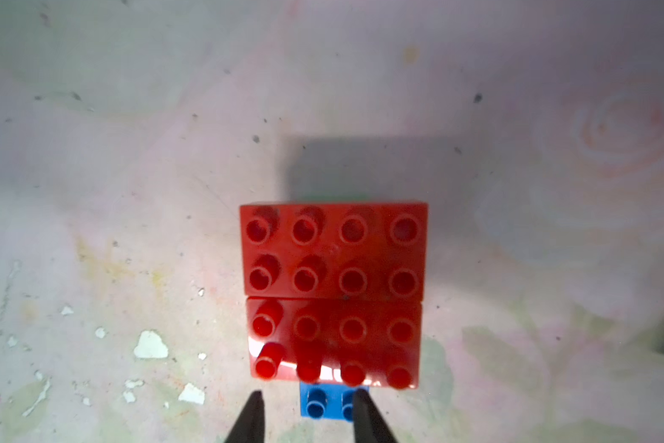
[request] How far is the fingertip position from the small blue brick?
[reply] I estimate 28 mm.
